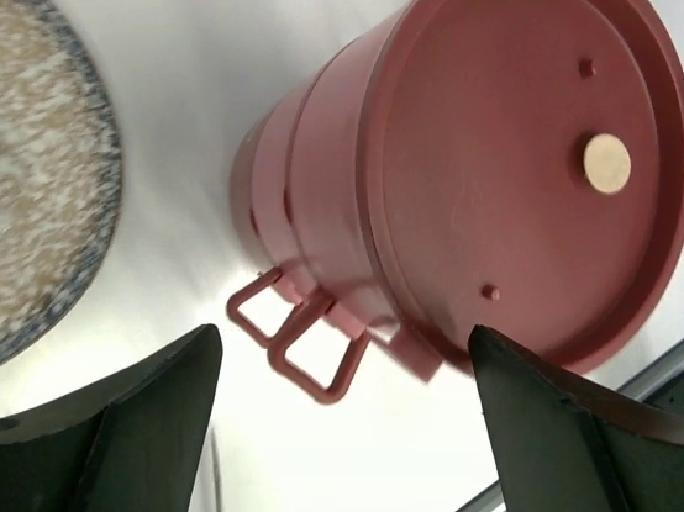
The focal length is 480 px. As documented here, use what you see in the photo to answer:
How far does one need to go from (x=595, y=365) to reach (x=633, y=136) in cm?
9.0

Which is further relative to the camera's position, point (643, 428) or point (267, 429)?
point (267, 429)

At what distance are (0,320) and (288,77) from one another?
246 mm

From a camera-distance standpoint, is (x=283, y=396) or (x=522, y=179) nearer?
(x=522, y=179)

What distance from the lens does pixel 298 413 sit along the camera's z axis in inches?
14.85

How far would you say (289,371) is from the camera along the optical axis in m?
0.186

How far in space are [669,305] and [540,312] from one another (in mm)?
509

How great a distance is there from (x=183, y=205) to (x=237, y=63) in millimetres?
107

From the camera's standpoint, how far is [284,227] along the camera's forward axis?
0.209 meters

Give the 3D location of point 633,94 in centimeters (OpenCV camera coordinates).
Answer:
(11.2, -6.2, 18.3)

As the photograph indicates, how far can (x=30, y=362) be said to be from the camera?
30.3cm

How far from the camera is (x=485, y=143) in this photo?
159mm

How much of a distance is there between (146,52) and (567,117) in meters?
0.270

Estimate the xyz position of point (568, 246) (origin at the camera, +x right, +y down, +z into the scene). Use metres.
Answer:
(0.084, -0.004, 0.175)

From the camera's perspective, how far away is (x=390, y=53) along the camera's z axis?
0.131m

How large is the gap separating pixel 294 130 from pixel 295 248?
4.8cm

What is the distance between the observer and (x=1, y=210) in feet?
0.943

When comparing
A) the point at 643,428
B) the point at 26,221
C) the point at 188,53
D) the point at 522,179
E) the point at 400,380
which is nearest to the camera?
the point at 643,428

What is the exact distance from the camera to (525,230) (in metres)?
0.167

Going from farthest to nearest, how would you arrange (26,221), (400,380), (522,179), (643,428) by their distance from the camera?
1. (400,380)
2. (26,221)
3. (522,179)
4. (643,428)

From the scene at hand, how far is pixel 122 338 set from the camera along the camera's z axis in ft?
1.063

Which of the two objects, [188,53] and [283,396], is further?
[283,396]

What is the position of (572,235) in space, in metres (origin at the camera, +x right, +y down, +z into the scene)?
(0.085, -0.008, 0.176)
